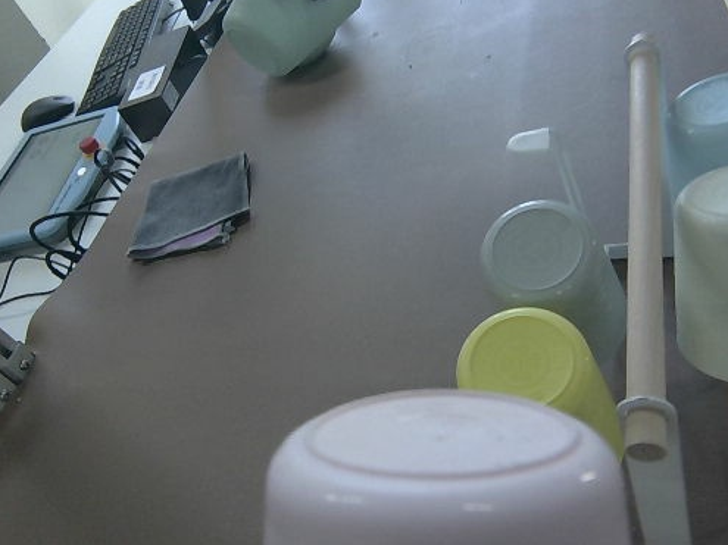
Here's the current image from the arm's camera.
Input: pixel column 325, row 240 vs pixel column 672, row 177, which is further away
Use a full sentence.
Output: In terms of distance to the camera, between pixel column 325, row 240 and pixel column 672, row 177 the larger belongs to pixel column 325, row 240.
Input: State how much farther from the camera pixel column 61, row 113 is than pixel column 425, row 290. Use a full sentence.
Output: The additional distance from the camera to pixel column 61, row 113, beyond pixel column 425, row 290, is 744 millimeters.
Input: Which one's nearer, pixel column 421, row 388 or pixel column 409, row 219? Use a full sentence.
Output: Depth-wise, of pixel column 421, row 388 and pixel column 409, row 219, the nearer is pixel column 421, row 388.
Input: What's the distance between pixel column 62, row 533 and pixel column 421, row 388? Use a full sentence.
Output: The 3D distance between pixel column 62, row 533 and pixel column 421, row 388 comes to 290 millimeters.
